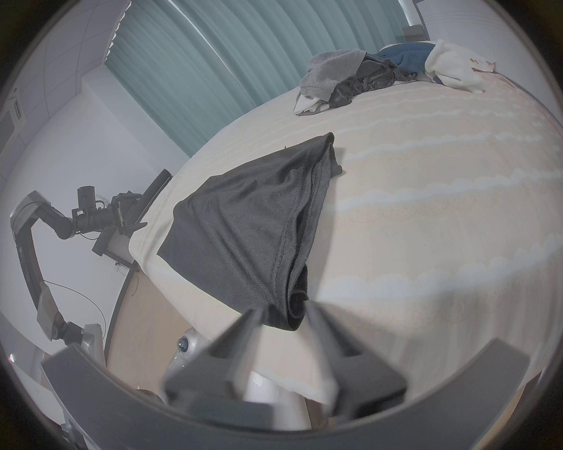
[INFO] Distance (the surface at x=295, y=233, the surface at x=358, y=310) (m): 0.083
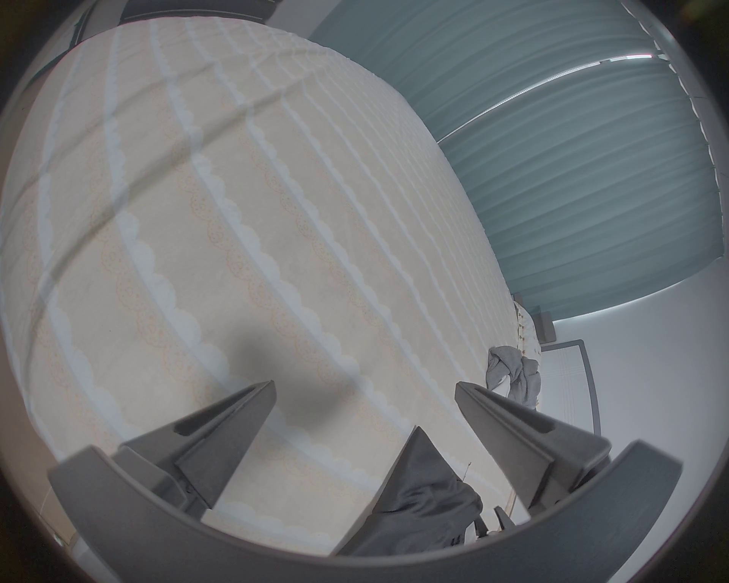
[INFO] Distance (the surface at x=342, y=315, the surface at x=482, y=336) (m): 0.453
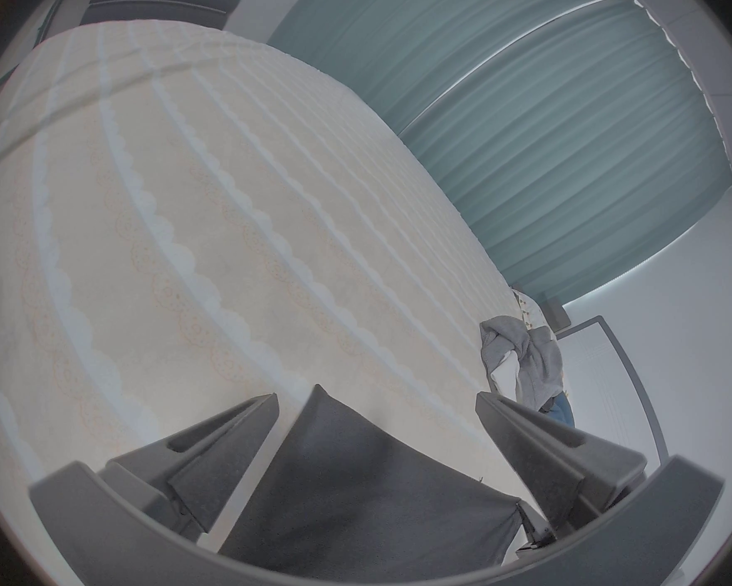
[INFO] Distance (the surface at x=295, y=196, the surface at x=324, y=420) (m): 0.214
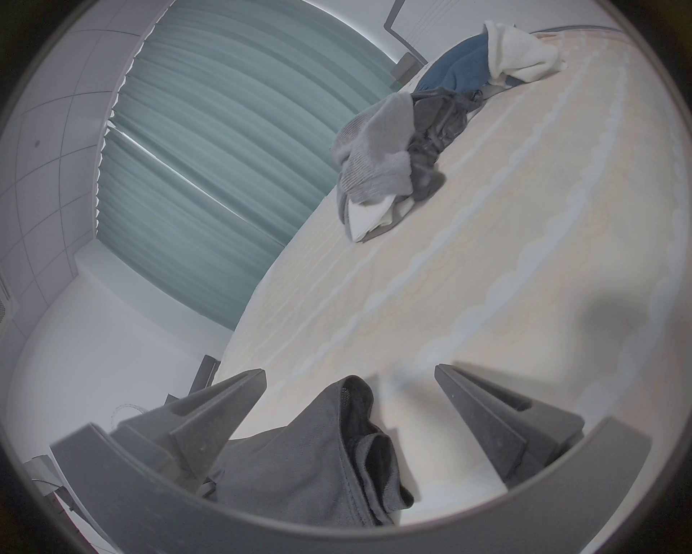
[INFO] Distance (the surface at x=456, y=300, the surface at x=242, y=326) (m): 1.079
